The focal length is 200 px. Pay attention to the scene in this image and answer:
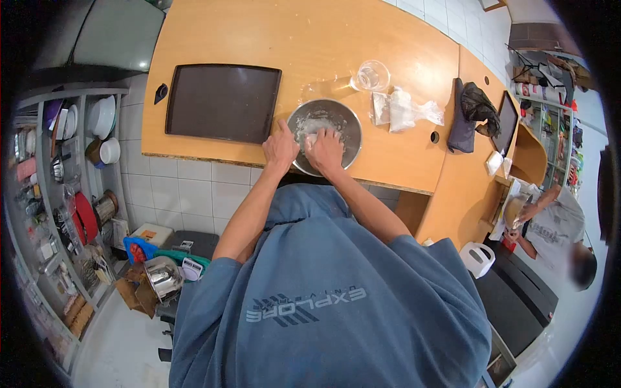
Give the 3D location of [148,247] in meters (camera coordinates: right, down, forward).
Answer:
(-1.198, 0.382, 1.065)

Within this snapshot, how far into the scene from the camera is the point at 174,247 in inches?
43.18

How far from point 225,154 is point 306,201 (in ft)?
1.009

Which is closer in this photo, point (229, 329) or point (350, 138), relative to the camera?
point (229, 329)

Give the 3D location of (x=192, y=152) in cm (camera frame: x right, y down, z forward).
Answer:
(-39.0, -14.1, 56.4)

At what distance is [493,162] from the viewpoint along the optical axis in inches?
27.48

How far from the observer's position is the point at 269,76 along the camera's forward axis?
0.506m

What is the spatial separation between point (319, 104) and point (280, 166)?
23.2cm

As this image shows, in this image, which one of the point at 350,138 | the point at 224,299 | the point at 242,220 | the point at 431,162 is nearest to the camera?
the point at 224,299

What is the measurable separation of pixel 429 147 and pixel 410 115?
0.186m

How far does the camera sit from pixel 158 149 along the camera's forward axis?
53.5 centimetres

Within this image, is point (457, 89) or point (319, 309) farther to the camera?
point (457, 89)

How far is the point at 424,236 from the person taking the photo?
813 mm

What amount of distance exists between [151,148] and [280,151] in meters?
0.507

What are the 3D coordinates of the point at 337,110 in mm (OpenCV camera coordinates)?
(80, -252, 547)

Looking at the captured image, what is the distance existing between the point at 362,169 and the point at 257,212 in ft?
1.371

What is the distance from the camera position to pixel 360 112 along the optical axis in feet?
1.954

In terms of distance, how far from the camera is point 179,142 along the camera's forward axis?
54.0 cm

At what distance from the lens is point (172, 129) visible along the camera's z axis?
524 mm

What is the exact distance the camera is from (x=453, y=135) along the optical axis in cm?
62.7

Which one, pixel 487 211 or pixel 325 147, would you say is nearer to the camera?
pixel 325 147

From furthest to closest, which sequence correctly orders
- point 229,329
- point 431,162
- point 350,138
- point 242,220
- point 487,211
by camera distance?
point 487,211 → point 431,162 → point 350,138 → point 242,220 → point 229,329

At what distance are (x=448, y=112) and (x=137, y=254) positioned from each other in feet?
6.699
